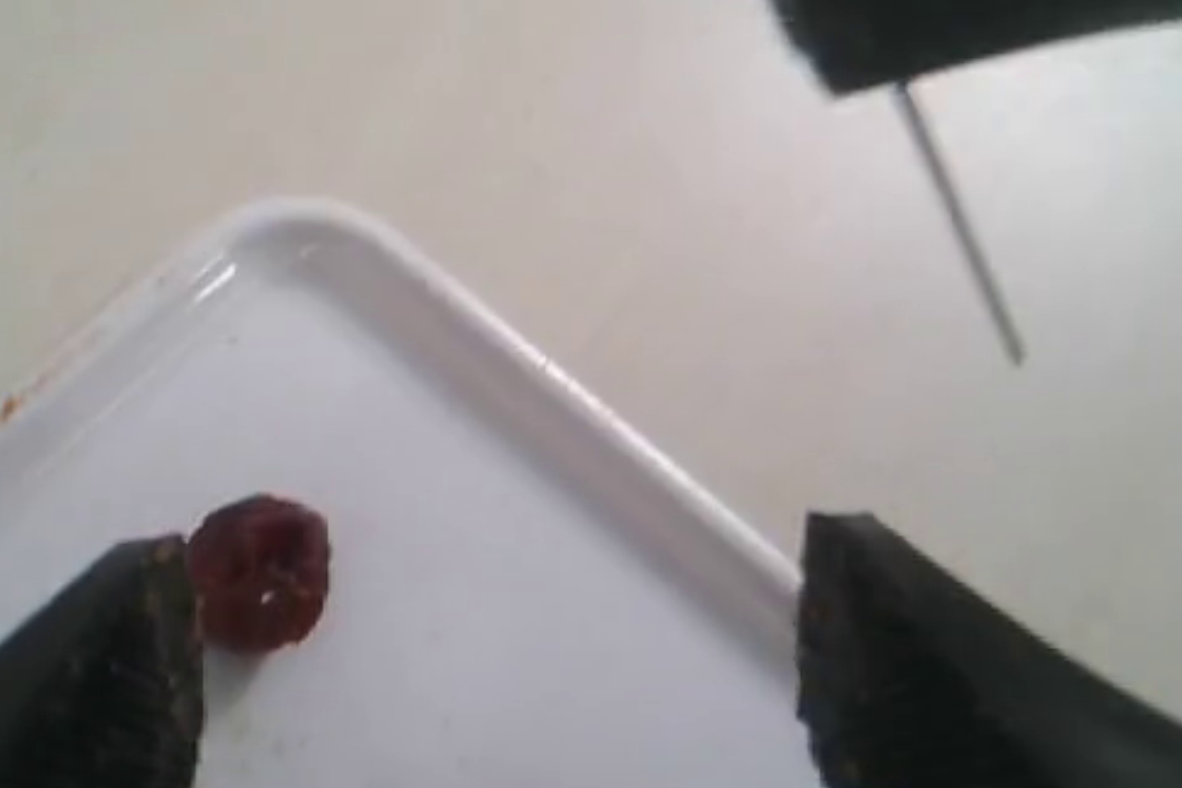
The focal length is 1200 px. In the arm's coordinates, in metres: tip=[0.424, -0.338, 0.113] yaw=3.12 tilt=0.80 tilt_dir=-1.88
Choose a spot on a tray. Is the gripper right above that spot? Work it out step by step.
Tray: at (549, 652)
Spot straight below the gripper: (300, 709)
Error right in the picture ~ 0.051 m
Error up in the picture ~ 0.012 m
Picture right, in the arm's axes = (cos(yaw), sin(yaw)) = (cos(3.12), sin(3.12)) = (-1.000, 0.022)
Picture up, in the arm's axes = (-sin(yaw), cos(yaw)) = (-0.022, -1.000)
Move = error right * picture right + error up * picture up = 0.051 * (-1.000, 0.022) + 0.012 * (-0.022, -1.000) = (-0.051, -0.011) m
Goal = tip + move = (0.424, -0.338) + (-0.051, -0.011) = (0.373, -0.349) m
Length of the move = sqrt((-0.051)**2 + (-0.011)**2) = 0.052 m
Lined up (within 0.02 m)? 0.052 >= 0.02, so no
